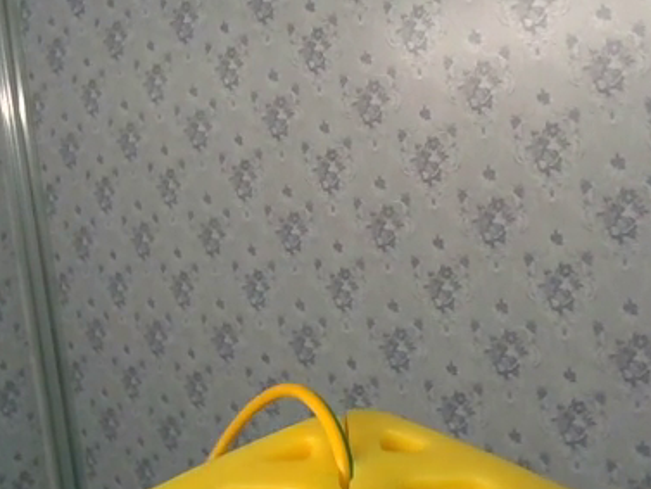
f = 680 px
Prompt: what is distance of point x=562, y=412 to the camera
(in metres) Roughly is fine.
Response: It's roughly 0.64 m from the lens.

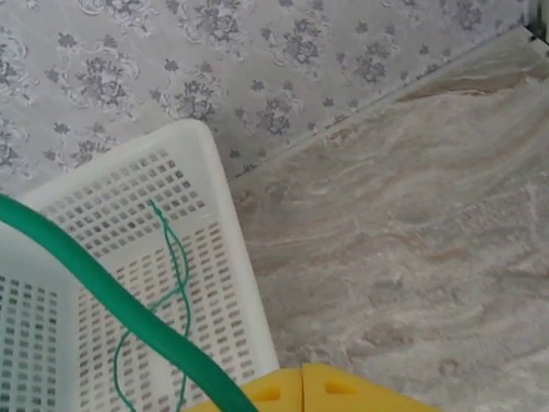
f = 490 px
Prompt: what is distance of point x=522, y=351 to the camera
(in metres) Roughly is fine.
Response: It's roughly 0.34 m from the lens.

